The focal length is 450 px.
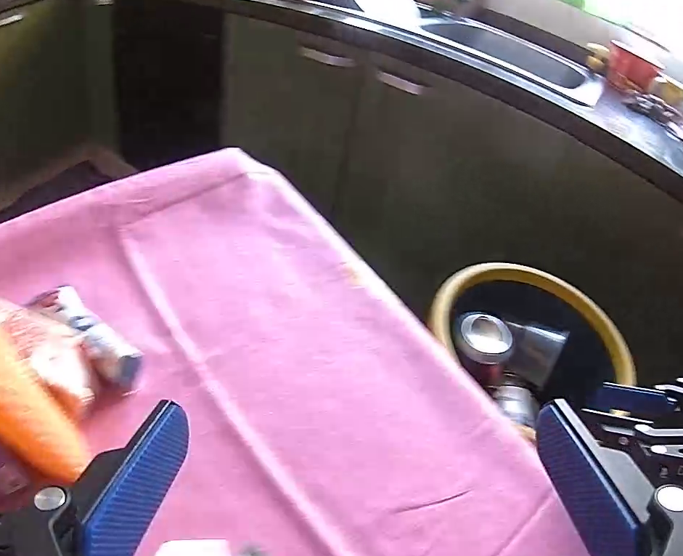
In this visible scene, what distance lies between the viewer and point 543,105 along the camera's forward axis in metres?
0.61

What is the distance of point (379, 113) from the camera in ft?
2.64

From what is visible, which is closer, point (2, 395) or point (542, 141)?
point (2, 395)

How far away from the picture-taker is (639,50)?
0.83 m

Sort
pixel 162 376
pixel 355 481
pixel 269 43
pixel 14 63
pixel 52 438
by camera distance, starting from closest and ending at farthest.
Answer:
pixel 52 438
pixel 355 481
pixel 162 376
pixel 269 43
pixel 14 63

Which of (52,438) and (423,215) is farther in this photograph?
(423,215)

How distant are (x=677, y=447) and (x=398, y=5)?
3.391ft

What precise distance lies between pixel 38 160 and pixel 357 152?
54.62 inches

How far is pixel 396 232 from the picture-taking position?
933mm

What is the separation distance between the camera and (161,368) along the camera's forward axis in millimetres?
273

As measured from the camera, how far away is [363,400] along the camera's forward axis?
281 mm

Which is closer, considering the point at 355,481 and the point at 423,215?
the point at 355,481

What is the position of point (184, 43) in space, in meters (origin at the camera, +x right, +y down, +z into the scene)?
(-0.420, -0.621, 1.018)

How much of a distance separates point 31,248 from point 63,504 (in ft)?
1.09

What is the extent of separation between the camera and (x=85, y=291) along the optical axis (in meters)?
0.30

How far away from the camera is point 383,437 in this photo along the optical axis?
26.4 centimetres

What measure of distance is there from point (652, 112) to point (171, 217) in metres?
0.92

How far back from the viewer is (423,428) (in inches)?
10.69

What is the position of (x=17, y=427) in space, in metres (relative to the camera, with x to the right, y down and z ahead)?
(-0.143, 0.064, 0.150)

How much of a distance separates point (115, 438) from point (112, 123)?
1.58m

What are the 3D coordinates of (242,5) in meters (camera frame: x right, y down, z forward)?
(-0.227, -0.607, 0.848)

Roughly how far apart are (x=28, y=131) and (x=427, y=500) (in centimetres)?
181.0

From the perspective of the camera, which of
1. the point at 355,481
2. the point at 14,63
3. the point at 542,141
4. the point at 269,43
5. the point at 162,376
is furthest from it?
the point at 14,63
